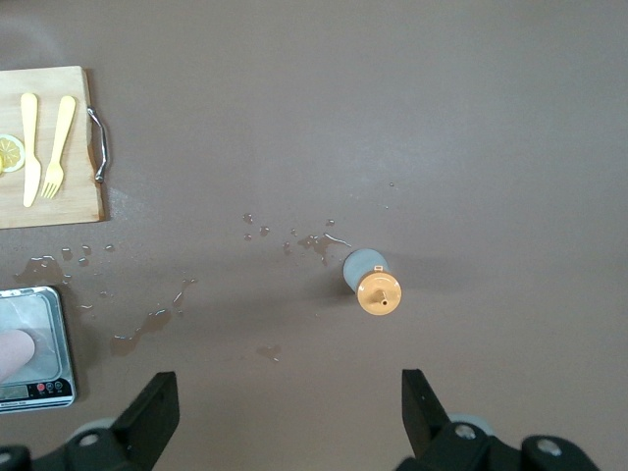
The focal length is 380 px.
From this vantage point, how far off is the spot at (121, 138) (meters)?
0.603 m

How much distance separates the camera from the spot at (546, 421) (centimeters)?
64.1 cm

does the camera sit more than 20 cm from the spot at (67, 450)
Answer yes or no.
no

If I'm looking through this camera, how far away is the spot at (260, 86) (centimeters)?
59.2 cm

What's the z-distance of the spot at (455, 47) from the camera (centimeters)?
58.2 cm

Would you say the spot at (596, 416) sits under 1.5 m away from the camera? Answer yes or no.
yes

